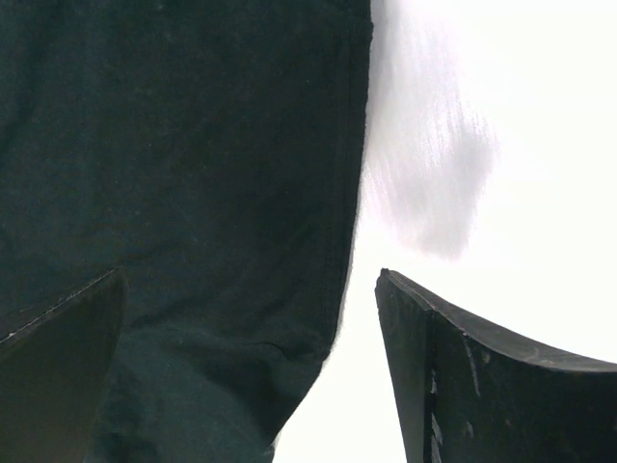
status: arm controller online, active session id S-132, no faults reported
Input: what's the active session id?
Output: S-132
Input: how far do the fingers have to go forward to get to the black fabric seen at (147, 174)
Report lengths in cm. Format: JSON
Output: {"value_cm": 5.6}
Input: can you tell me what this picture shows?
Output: a piece of dark cloth lies on a bright white surface, with two dark gripper fingers reaching in from the bottom corners.
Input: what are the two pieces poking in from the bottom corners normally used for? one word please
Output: gripping
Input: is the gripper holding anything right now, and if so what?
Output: nothing between the fingers
